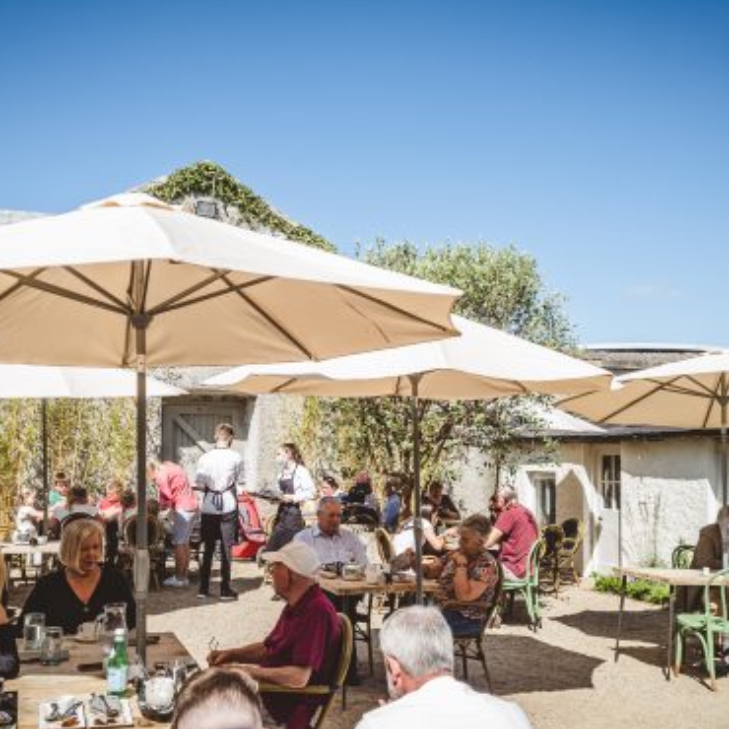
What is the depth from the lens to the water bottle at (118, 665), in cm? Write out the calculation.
Edges: (117, 627), (117, 694)
Actual size across the line of sight ≈ 26.4 cm
Size in pixels = 694 - 627 = 67 px
Focal length ≈ 850 px
Depth = focal length · actual size / size in pixels = 850 · 26.4 / 67 = 334.9 cm
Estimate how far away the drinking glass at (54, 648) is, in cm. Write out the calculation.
Edges: (54, 626), (54, 664)
Actual size across the line of sight ≈ 17.7 cm
Size in pixels = 664 - 626 = 38 px
Depth = focal length · actual size / size in pixels = 850 · 17.7 / 38 = 395.9 cm
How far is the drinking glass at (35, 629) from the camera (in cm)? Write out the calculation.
Edges: (35, 612), (33, 651)
Actual size across the line of sight ≈ 18.7 cm
Size in pixels = √((35 - 33)² + (651 - 612)²) = 39 px
Depth = focal length · actual size / size in pixels = 850 · 18.7 / 39 = 407.6 cm
